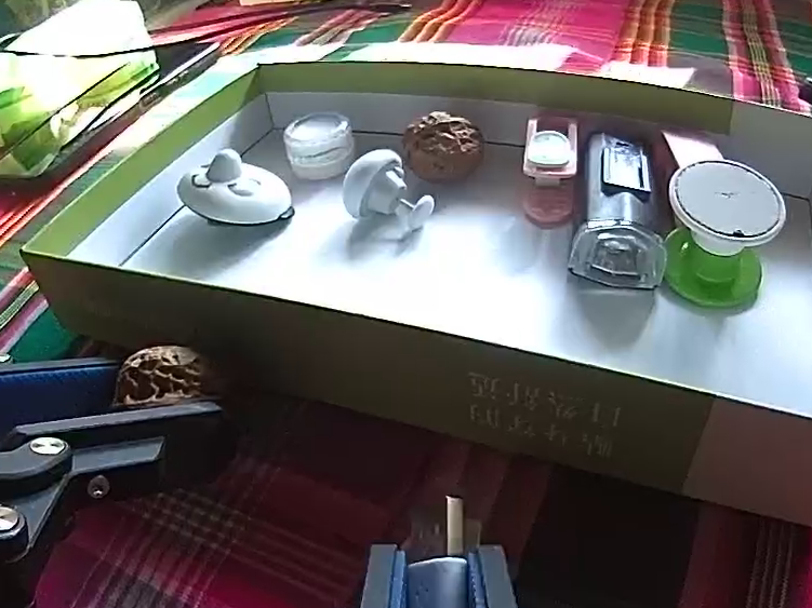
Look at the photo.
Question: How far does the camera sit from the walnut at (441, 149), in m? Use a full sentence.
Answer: The camera sees the walnut at (441, 149) at a depth of 0.221 metres.

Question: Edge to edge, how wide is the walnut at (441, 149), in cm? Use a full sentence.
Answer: For the walnut at (441, 149), the width is 2.8 centimetres.

